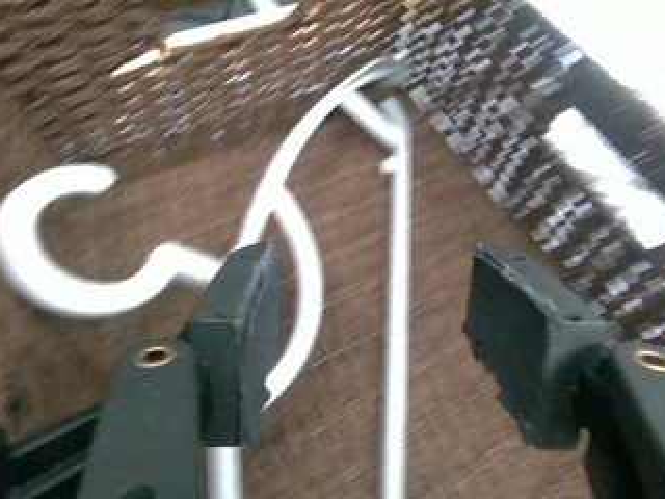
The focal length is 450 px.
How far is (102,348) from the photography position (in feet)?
0.738

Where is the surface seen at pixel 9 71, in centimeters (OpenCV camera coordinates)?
(-16.2, -8.9, 22.5)

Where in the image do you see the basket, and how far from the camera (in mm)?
(321, 208), 291 mm

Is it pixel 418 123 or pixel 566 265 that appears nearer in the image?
pixel 566 265

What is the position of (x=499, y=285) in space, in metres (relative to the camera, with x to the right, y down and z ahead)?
(0.032, 0.007, 0.087)

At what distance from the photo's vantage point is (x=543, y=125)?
9.73 inches

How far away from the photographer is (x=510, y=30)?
0.242 m

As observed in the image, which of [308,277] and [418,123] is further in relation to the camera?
[418,123]

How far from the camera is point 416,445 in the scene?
0.232 m

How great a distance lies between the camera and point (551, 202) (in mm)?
264

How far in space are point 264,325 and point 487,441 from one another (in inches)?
7.76

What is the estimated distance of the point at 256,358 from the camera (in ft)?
0.263

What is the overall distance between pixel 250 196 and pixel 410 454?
0.584ft

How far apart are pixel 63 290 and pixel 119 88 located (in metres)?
0.151

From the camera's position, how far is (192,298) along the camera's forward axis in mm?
259

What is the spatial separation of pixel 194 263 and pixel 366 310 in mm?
110

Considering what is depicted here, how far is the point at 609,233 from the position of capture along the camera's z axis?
23.6 centimetres

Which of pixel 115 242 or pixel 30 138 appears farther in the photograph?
pixel 115 242
